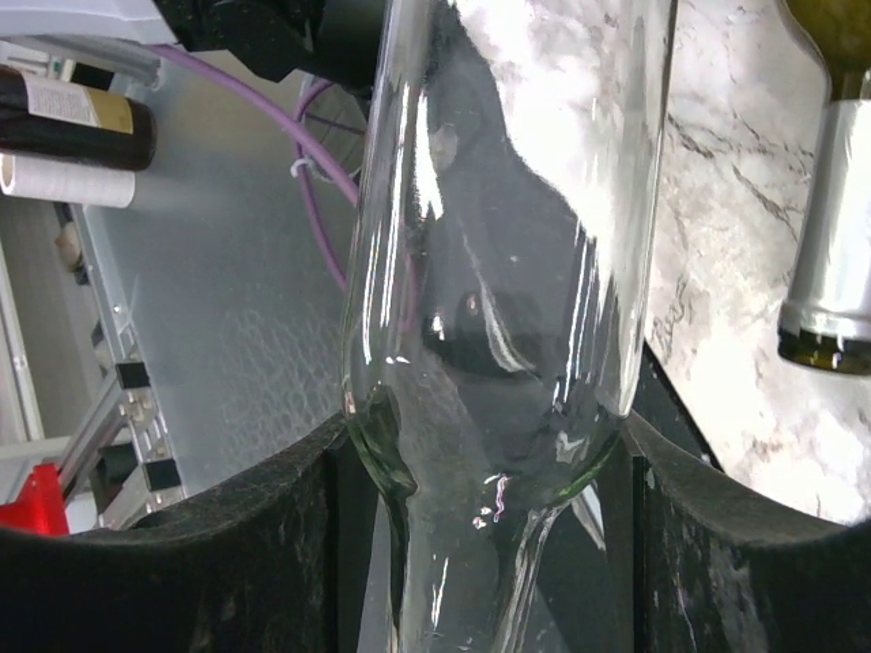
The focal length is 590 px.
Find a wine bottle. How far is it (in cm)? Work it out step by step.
Pixel: (12, 112)
Edge pixels: (36, 154), (49, 79)
Apparent span = √((49 - 36)² + (154 - 79)²) = 76 px
Real span ≈ 6.8 cm
Depth = focal length · real span / apparent span = 590 · 6.8 / 76 = 52.8 cm
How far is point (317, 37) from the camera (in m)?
0.317
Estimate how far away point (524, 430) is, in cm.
10.3
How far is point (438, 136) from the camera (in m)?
0.101
